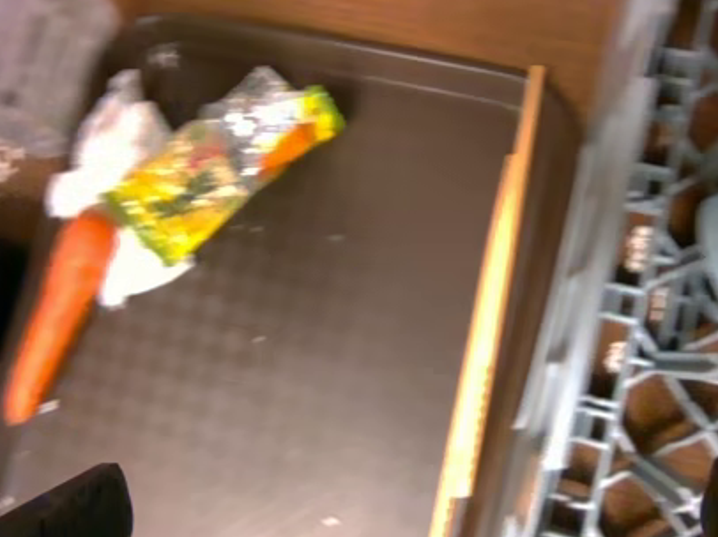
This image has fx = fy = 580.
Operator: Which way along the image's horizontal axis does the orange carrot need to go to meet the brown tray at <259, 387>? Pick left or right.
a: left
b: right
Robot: b
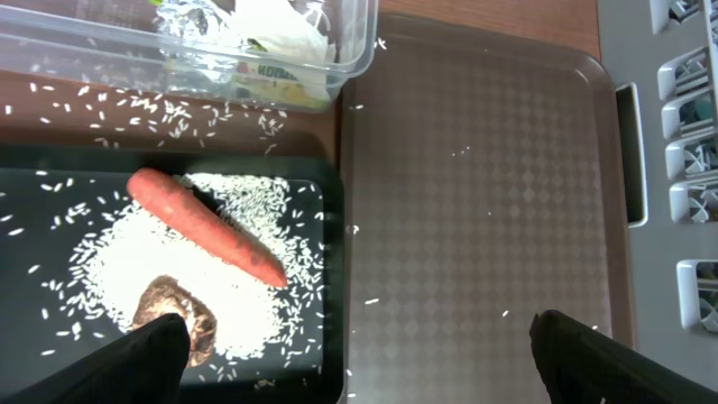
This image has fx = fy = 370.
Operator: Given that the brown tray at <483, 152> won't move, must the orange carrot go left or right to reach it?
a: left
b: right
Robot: b
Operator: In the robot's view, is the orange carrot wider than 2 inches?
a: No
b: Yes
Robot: a
